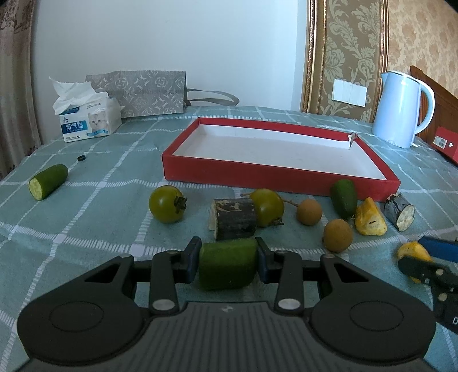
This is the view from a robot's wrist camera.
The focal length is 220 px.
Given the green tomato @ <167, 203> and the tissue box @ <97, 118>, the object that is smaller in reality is the green tomato.
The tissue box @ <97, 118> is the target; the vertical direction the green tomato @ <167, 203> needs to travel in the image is up.
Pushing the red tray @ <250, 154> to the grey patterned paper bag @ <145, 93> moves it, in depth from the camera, farther
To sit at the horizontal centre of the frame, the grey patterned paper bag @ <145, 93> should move right.
